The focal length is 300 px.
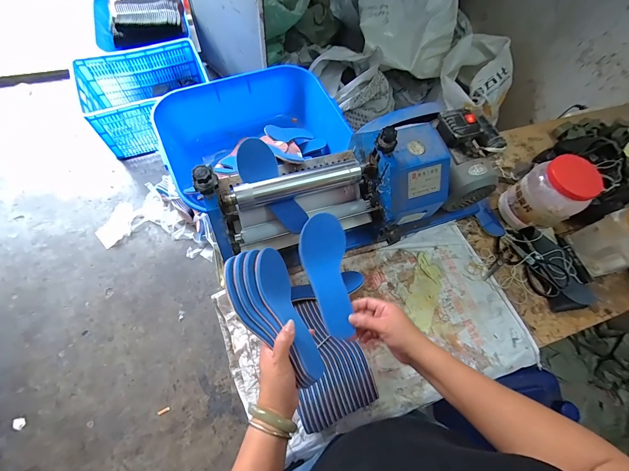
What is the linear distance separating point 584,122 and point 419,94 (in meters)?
0.837

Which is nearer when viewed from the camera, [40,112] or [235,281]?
[235,281]

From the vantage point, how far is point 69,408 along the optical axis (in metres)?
1.154

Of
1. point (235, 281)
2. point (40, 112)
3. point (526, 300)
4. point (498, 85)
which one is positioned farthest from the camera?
point (40, 112)

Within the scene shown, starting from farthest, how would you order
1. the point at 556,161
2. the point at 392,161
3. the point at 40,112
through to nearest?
the point at 40,112 → the point at 556,161 → the point at 392,161

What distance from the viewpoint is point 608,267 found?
74.5 cm

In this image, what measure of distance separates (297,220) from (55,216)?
4.963 ft

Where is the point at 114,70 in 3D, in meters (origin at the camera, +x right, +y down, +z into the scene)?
(-1.058, -0.870, 1.582)

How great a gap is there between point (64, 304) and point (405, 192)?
1505 mm

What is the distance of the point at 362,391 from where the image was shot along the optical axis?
1.829ft

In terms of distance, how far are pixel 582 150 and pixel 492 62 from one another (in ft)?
2.308

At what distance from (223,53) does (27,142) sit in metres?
1.187

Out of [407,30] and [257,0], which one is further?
[407,30]

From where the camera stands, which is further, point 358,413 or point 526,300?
point 526,300

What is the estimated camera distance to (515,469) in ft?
0.926

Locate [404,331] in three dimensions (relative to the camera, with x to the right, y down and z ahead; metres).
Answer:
(0.135, 0.144, 0.448)

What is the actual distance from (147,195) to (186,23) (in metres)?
1.035

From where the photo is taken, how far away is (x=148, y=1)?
1570mm

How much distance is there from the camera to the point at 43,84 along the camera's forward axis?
5.747 feet

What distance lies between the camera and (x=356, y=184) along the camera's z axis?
659 millimetres

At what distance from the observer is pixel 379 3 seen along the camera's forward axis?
1.387m

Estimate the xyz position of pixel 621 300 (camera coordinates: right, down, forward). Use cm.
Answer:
(78.6, 16.6, 76.8)

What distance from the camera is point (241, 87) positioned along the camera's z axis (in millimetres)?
1111
